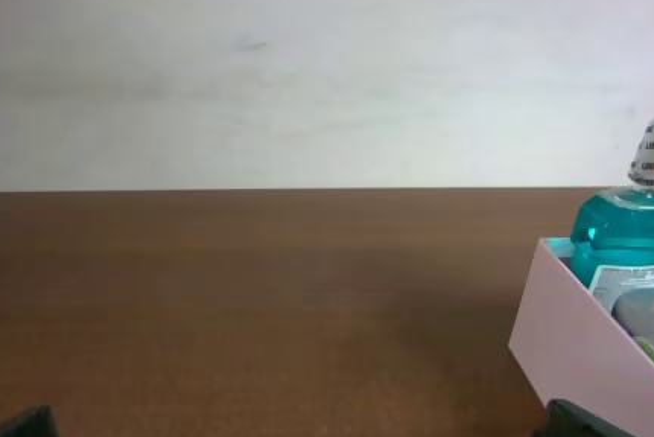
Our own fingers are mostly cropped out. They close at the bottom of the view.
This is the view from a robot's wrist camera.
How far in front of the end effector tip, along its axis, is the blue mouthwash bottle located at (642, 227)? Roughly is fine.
Approximately 7 in.
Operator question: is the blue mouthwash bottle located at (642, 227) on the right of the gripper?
Yes.
